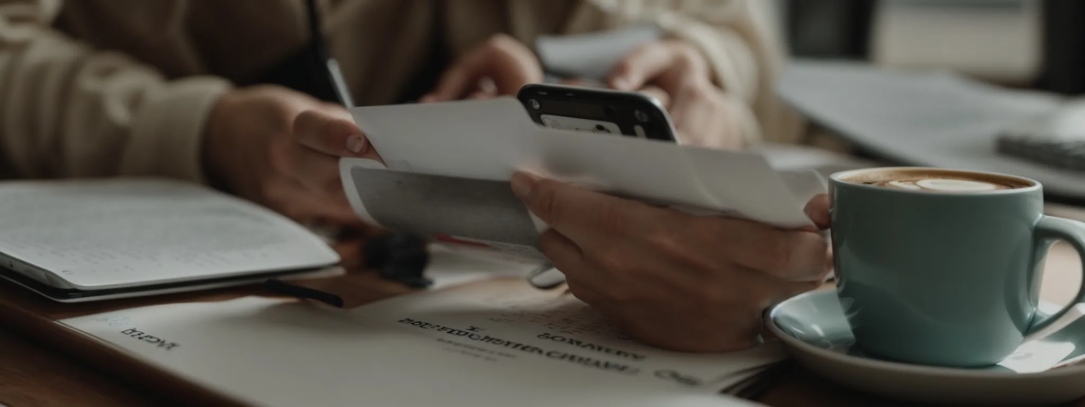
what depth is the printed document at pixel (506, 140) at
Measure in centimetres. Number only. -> 56.3
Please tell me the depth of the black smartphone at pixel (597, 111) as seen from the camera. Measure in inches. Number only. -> 22.1
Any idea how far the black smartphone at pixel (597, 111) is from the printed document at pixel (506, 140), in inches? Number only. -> 1.8
